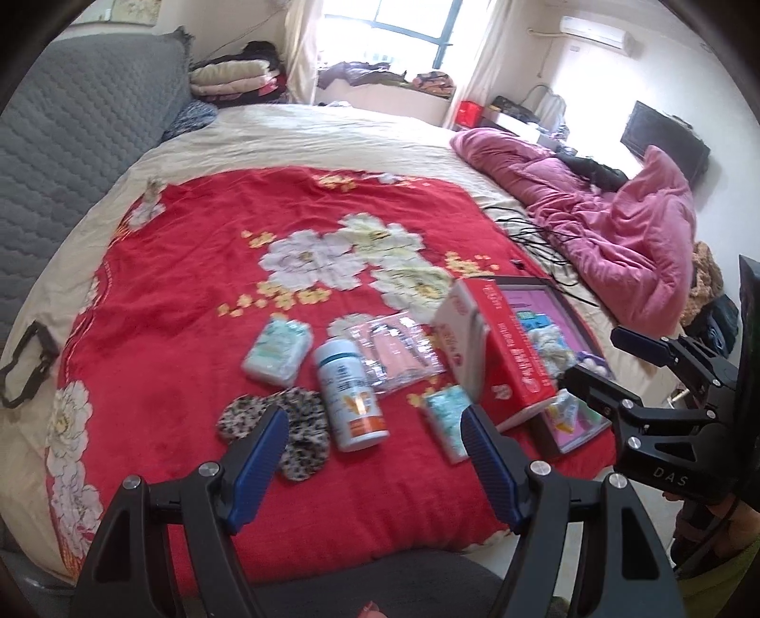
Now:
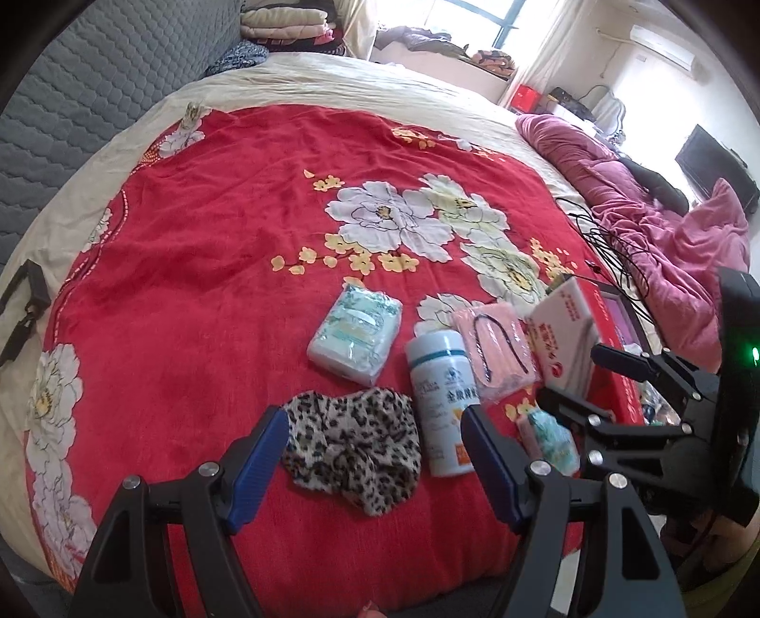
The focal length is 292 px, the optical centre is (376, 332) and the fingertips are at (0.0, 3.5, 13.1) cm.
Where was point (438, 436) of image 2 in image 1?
[336, 417]
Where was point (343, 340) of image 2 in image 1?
[265, 357]
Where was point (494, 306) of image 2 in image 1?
[394, 317]
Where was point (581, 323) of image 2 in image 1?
[468, 316]
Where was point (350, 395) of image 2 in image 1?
[273, 394]
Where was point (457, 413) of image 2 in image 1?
[347, 399]
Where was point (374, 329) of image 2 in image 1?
[287, 347]
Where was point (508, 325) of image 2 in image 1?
[406, 330]
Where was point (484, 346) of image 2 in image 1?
[379, 348]
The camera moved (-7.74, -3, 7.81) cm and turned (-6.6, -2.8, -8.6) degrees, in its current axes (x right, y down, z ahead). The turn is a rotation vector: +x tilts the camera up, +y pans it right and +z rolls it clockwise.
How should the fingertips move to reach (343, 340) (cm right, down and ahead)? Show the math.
In image 1: (265, 357)
Lens distortion: too large to triangulate
Depth by eye: about 21.8 cm
Right of the camera = (x - centre x) * depth / focal length = (343 - 376) * 21.8 / 292 = -2.5 cm
Down from the camera = (y - centre y) * depth / focal length = (340 - 332) * 21.8 / 292 = 0.6 cm
Offset = (right, down, depth) - fingertips = (-2.5, 0.6, 21.8) - (0.0, 3.5, 13.1) = (-2.5, -2.9, 8.7) cm
Between the fingers? no
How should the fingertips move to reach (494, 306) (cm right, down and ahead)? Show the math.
In image 1: (394, 317)
Lens distortion: too large to triangulate
Depth by eye: about 28.5 cm
Right of the camera: about 12.2 cm
Down from the camera: about -2.6 cm
Offset = (right, down, depth) - fingertips = (12.2, -2.6, 28.5) - (0.0, 3.5, 13.1) = (12.2, -6.1, 15.4) cm
Between the fingers? no
